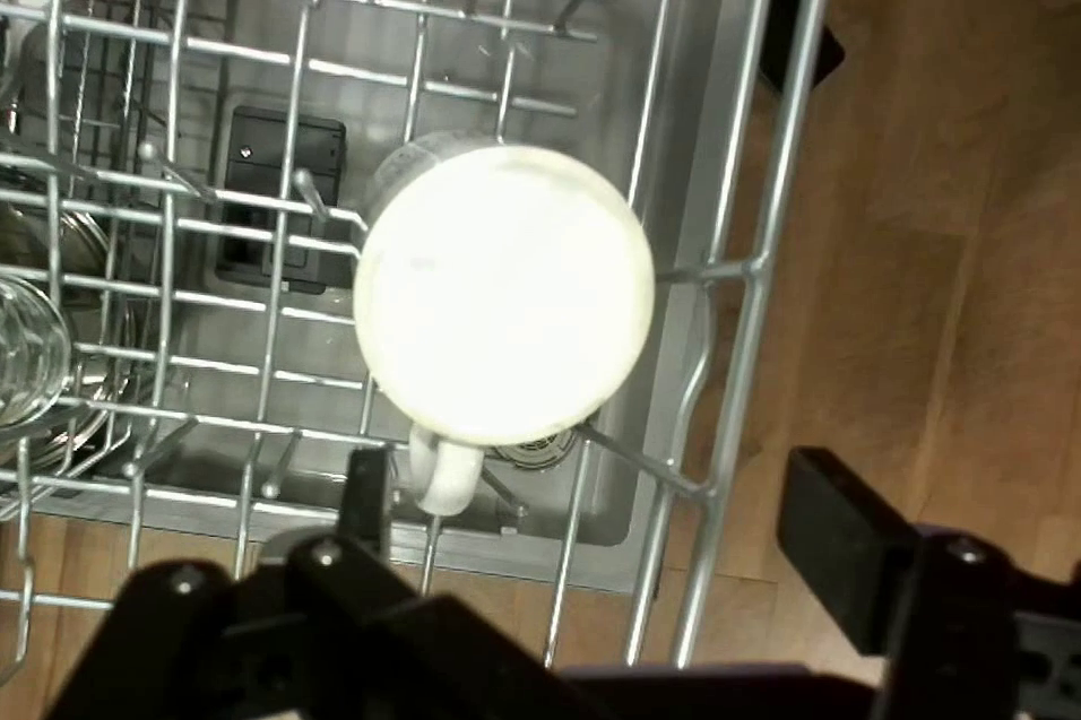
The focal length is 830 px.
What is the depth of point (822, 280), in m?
0.932
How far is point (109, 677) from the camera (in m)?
0.092
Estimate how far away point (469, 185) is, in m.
0.208
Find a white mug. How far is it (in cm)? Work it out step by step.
Pixel: (507, 272)
Edges: (363, 353), (648, 247)
Size in the image = √((648 − 363)² + (353 − 247)²) = 304 px
Physical size ≈ 8.0 cm
Depth = focal length × physical size ÷ size in the image = 830 × 8.0 ÷ 304 = 21.8 cm
